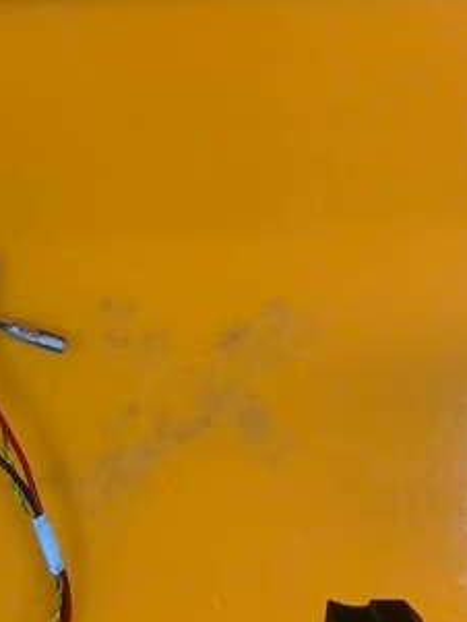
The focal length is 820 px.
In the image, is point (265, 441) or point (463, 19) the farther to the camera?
point (265, 441)

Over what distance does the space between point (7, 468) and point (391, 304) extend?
0.416 ft

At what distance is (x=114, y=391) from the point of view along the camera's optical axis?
0.249m

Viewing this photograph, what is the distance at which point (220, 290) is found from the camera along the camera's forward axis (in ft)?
0.784

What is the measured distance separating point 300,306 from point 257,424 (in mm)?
41

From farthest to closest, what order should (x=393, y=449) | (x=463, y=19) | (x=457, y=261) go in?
(x=393, y=449) → (x=457, y=261) → (x=463, y=19)

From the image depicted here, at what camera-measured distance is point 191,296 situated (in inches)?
9.41

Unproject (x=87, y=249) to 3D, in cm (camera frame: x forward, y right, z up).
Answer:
(23.0, -4.2, 1.8)

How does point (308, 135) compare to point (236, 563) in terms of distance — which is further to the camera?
point (236, 563)

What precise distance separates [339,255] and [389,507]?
89 mm

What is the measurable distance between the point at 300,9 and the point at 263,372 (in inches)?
4.17

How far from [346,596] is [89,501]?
0.304 ft

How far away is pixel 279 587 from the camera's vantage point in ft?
0.932

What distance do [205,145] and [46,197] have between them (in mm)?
47

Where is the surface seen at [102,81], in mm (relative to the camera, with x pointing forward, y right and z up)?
(212, -35, 61)

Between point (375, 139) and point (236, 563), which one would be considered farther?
point (236, 563)

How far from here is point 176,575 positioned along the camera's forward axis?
0.279 m

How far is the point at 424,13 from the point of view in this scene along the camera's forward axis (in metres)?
0.213

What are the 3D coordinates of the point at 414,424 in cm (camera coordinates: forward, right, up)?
(26.3, 5.5, -3.4)

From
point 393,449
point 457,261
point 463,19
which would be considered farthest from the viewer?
point 393,449

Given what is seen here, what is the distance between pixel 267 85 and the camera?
21.6 cm

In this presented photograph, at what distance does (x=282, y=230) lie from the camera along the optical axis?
233 mm

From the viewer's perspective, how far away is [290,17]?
0.689 feet
